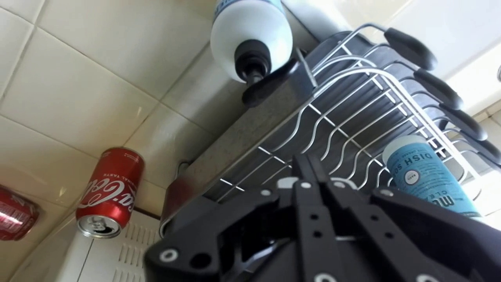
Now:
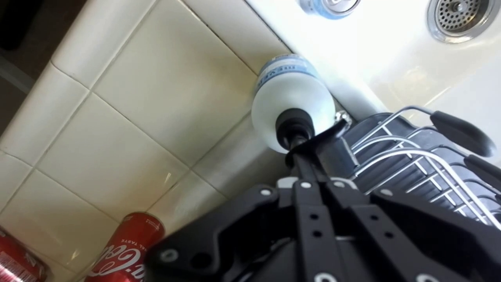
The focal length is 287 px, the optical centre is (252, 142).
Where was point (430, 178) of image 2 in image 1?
[385, 93]
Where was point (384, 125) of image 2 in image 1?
[343, 44]
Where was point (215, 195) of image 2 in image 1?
[188, 125]
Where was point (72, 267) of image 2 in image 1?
[62, 203]
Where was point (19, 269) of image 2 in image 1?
[9, 209]
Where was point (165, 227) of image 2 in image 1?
[144, 159]
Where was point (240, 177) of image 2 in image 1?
[210, 105]
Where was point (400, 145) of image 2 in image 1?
[358, 63]
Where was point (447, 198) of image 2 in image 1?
[400, 109]
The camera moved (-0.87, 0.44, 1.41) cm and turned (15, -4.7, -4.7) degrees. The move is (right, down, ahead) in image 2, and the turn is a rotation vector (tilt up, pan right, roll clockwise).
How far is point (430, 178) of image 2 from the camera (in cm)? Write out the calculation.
Same point in image 1: (385, 93)
Lens distortion: small
With the camera's turn undone = (385, 93) rotated by (-15, 4.7, 4.7) degrees = (415, 181)
Disparity in x = 415 − 430 = -15 px
Pixels from centre = 415 − 252 = 163 px
Depth = (focal length × move right − pixels from centre × move ahead) / disparity = (287 × (-0.87) − 163 × 1.41) / (-15) = (-249.69 − 229.83) / (-15) = -479.52 / (-15) = 32.0 cm
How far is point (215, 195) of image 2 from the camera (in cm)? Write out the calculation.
Same point in image 1: (188, 125)
Lens distortion: small
With the camera's turn undone = (188, 125) rotated by (-15, 4.7, 4.7) degrees = (210, 196)
Disparity in x = 210 − 215 = -5 px, too small to triangulate
Estimated depth ≈ 40.6 cm
